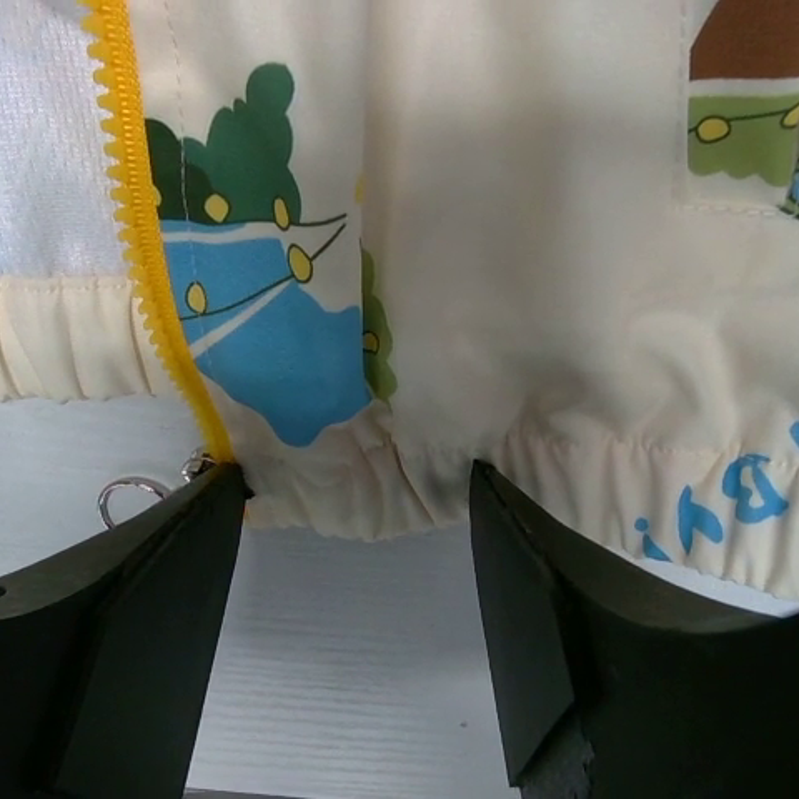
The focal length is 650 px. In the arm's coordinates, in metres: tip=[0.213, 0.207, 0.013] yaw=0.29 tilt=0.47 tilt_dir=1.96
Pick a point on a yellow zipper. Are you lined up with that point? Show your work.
Yellow zipper: at (107, 24)
Where the gripper would land: (356, 479)
Offset right in the picture: about -0.042 m
Offset up in the picture: about 0.091 m
Picture right, in the arm's axes = (cos(yaw), sin(yaw)) = (cos(0.29), sin(0.29)) = (0.958, 0.286)
Picture up, in the arm's axes = (-sin(yaw), cos(yaw)) = (-0.286, 0.958)
Move = offset right * picture right + offset up * picture up = -0.042 * (0.958, 0.286) + 0.091 * (-0.286, 0.958) = (-0.066, 0.075) m
New position = tip + move = (0.213, 0.207) + (-0.066, 0.075) = (0.147, 0.282) m
Length of the move = sqrt((-0.066)^2 + 0.075^2) = 0.100 m
Lined up (within 0.02 m)? 0.100 >= 0.02, so no
